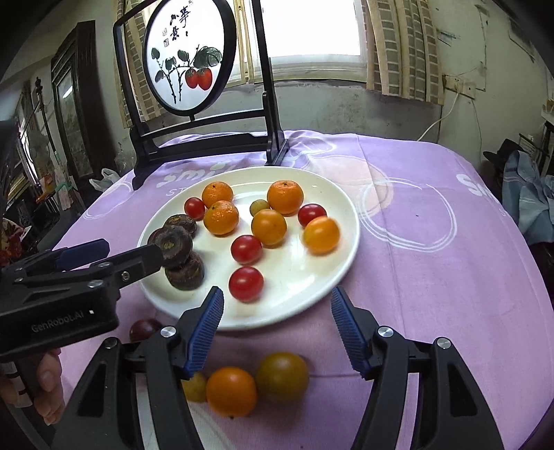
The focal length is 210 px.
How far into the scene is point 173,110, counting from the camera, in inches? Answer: I'd say 14.6 inches.
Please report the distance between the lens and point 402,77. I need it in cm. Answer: Roughly 50.2 centimetres from the viewpoint.
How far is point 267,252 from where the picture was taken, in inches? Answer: Approximately 8.9 inches.
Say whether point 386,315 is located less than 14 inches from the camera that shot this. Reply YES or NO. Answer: YES
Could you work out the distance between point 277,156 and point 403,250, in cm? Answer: Approximately 26.4 centimetres.
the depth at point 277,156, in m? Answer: The camera is 0.365 metres from point 277,156.
